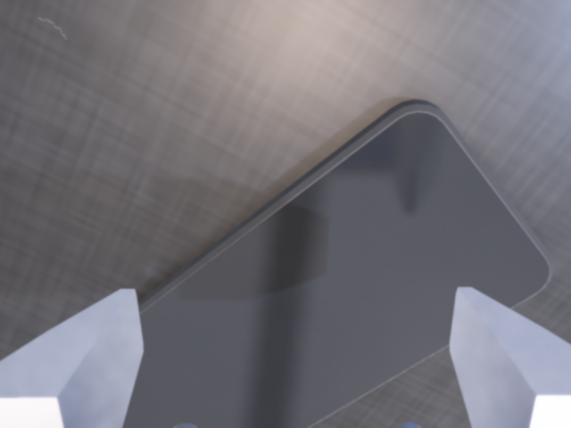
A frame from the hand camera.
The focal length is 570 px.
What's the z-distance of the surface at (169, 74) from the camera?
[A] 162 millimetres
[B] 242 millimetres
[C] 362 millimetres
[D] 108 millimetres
[A]
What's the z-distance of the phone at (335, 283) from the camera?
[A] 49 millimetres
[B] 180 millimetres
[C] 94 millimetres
[B]
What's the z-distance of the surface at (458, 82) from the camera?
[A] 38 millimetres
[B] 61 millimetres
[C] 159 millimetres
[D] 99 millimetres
[C]
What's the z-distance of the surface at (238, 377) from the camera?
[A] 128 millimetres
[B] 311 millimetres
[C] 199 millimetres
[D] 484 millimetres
[C]
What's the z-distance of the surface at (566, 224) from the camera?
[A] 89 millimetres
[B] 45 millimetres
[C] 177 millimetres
[C]
